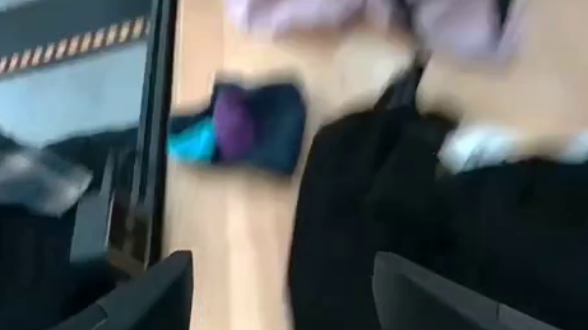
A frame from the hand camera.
Q: lateral offset of the black garment @ (533, 229) from the end effector's fingertips.
Answer: right by 11.1 centimeters
How far in front of the end effector tip, along its axis, is the black garment @ (533, 229)?
Answer: approx. 6.7 centimeters
